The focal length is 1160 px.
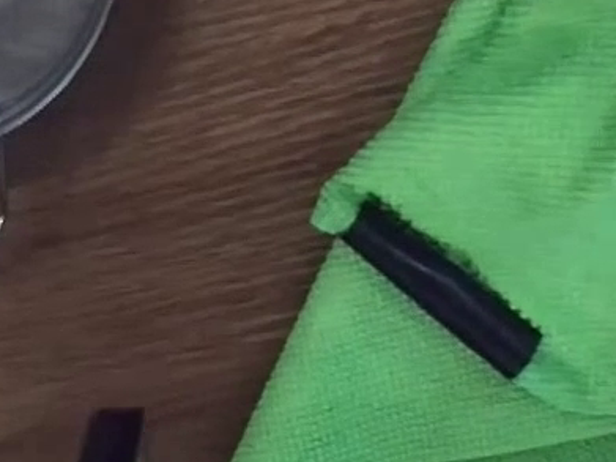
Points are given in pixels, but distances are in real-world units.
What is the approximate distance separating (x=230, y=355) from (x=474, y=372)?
5.8 cm

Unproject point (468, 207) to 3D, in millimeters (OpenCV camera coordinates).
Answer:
(33, -5, 238)

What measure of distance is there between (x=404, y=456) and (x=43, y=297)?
0.094m

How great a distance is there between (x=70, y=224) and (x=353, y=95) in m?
0.073

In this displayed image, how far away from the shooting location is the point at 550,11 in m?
0.229

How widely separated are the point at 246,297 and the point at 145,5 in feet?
0.227

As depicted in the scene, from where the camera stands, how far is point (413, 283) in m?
0.240

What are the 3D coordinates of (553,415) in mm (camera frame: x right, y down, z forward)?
(53, 40, 250)

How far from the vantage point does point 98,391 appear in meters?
0.277

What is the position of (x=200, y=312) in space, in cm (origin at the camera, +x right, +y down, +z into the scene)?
(-2.5, 1.9, 27.0)

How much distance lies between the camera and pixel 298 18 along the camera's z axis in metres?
0.255

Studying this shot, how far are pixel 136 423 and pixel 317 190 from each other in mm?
120

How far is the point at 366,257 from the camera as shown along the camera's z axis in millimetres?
242

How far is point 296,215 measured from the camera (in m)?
0.263

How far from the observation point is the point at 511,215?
23.6 cm

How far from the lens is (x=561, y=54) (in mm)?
228

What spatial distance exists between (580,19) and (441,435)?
0.092m

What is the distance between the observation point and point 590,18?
226 mm
